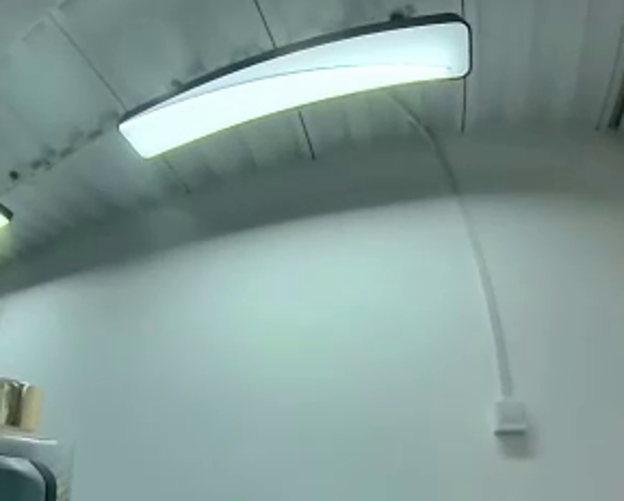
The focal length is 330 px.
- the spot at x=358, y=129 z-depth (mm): 1586
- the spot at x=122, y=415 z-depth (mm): 1055
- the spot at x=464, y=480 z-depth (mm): 755
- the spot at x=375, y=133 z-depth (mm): 1606
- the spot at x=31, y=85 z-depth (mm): 1140
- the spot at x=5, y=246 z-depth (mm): 1846
